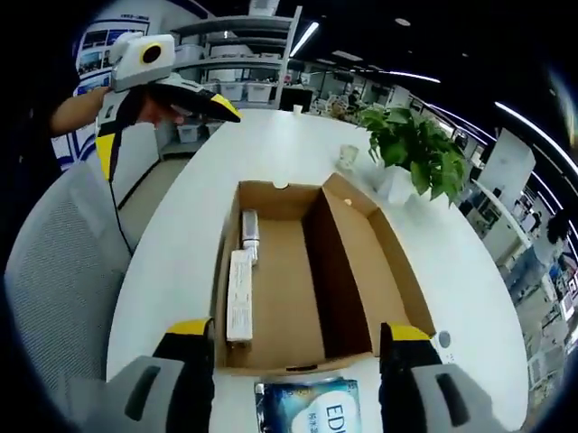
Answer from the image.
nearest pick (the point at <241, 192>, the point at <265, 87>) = point at <241, 192>
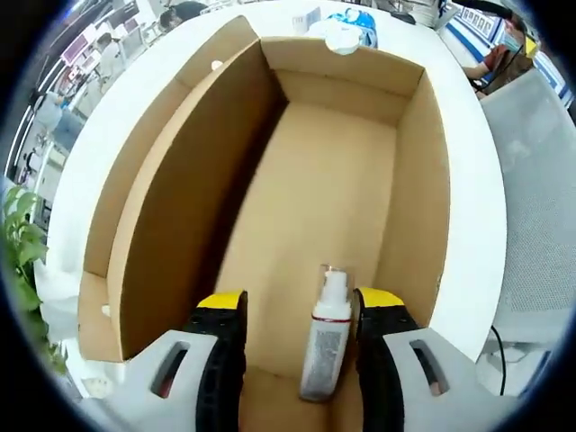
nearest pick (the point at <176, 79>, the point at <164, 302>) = point at <164, 302>
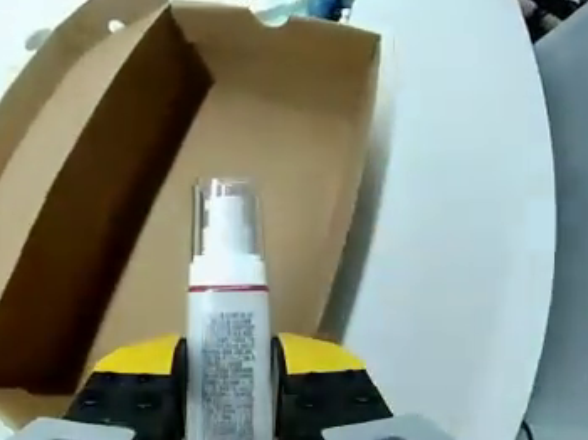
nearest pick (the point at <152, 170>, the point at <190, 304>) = point at <190, 304>
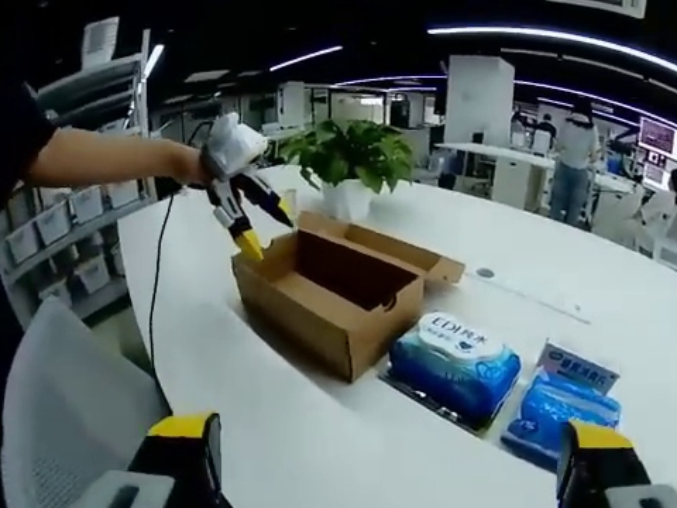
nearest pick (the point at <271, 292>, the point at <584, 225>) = point at <271, 292>
